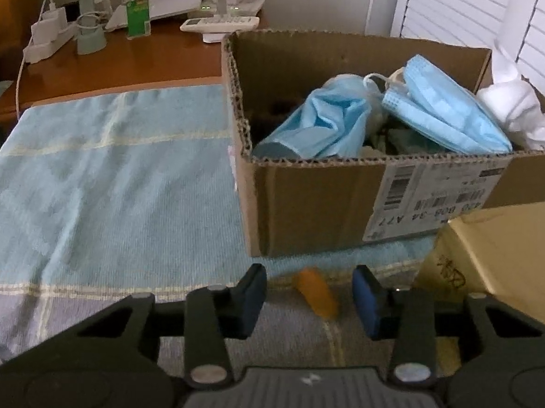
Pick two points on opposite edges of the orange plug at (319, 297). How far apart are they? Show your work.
True span: about 2.8 cm
Opposite edges: (301, 270), (333, 319)
Span in the image = sqrt((333 - 301)^2 + (319 - 270)^2) = 59 px
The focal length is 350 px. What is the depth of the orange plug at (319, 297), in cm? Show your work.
Distance = focal length * true span / span in the image = 350 * 2.8 / 59 = 16.6 cm
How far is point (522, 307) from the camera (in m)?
0.10
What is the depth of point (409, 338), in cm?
7.2
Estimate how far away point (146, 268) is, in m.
0.17
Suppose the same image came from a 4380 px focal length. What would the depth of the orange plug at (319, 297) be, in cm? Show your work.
Distance = focal length * true span / span in the image = 4380 * 2.8 / 59 = 207.9 cm
